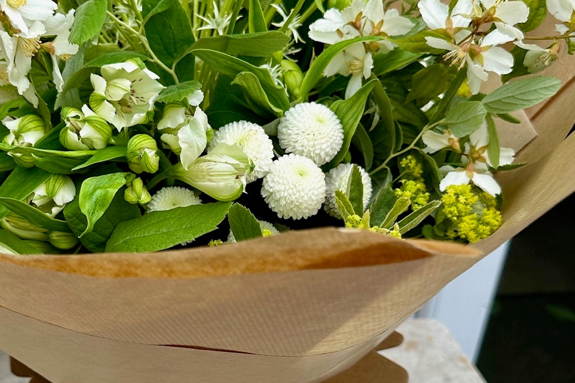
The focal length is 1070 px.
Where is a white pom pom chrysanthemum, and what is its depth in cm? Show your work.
Pixel: (294, 187)
Edges: (284, 155), (304, 216)
Apparent size = √((304 - 284)² + (216 - 155)²) = 64 px
True size ≈ 3.2 cm
Depth = focal length · true size / apparent size = 1070 · 3.2 / 64 = 53.5 cm
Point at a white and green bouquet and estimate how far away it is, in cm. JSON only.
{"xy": [193, 31], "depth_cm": 56.1}
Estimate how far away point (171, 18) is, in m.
0.543
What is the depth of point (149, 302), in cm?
44.7
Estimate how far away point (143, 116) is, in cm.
52.8
